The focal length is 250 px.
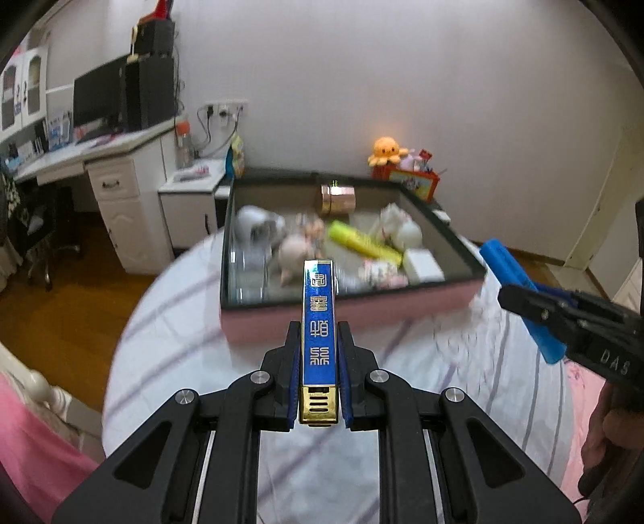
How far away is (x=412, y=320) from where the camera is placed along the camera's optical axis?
24.6 cm

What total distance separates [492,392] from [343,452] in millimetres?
164

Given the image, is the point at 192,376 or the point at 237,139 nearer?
the point at 192,376

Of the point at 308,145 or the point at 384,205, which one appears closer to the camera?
the point at 384,205

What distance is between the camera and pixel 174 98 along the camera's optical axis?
3.057ft

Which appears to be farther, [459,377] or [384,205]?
[384,205]

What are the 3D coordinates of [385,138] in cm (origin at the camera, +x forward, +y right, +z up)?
(112.0, 35.6, 65.1)

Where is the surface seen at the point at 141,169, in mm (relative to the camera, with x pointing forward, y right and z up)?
(808, -742, 405)

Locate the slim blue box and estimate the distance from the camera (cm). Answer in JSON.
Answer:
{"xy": [319, 322], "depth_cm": 10.8}

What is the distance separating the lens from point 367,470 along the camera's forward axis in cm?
13.2

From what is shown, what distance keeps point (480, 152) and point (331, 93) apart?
1.005 metres

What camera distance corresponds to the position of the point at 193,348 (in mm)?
191

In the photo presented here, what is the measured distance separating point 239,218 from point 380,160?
3.462 ft

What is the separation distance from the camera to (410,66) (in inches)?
36.39

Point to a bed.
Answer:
(42,440)

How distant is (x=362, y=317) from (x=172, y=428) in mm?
185

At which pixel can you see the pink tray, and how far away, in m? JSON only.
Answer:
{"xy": [362, 312], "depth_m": 0.210}

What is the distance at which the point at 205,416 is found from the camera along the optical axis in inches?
2.49

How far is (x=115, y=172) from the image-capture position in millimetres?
729

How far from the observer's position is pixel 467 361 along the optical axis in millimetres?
211
